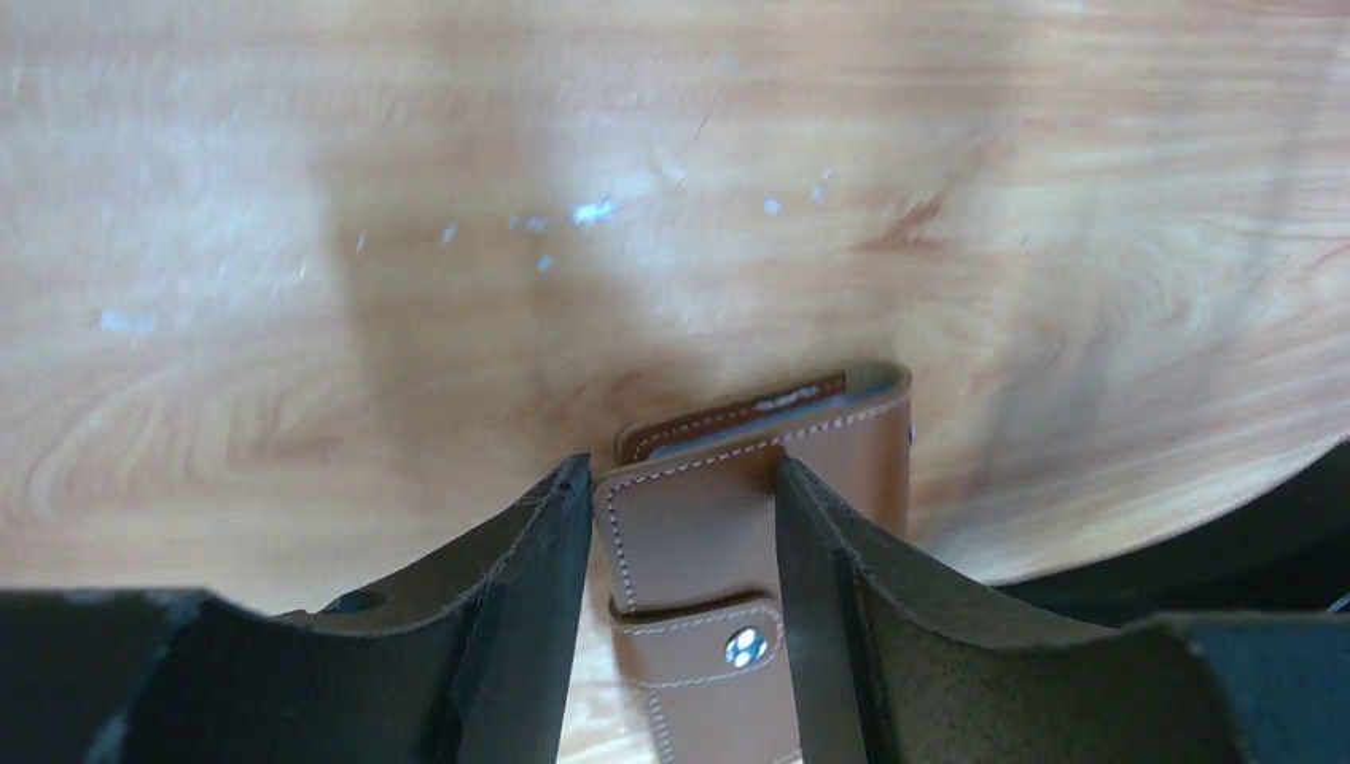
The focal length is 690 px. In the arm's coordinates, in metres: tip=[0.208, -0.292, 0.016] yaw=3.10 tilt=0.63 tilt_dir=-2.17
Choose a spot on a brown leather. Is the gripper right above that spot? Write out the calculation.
Brown leather: at (682, 505)
Where the gripper would land: (680, 469)
Gap right in the image ≈ -0.001 m
Gap up in the image ≈ -0.007 m
Image right, in the arm's axes = (cos(yaw), sin(yaw)) = (cos(3.10), sin(3.10)) = (-0.999, 0.042)
Image up, in the arm's axes = (-sin(yaw), cos(yaw)) = (-0.042, -0.999)
Move = gap right × image right + gap up × image up = -0.001 × (-0.999, 0.042) + (-0.007) × (-0.042, -0.999) = (0.001, 0.007) m
Target = tip + move = (0.208, -0.292) + (0.001, 0.007) = (0.209, -0.285) m
Length of the move = √(0.001² + 0.007²) = 0.007 m
Lined up (within 0.02 m)? 0.007 < 0.02, so yes
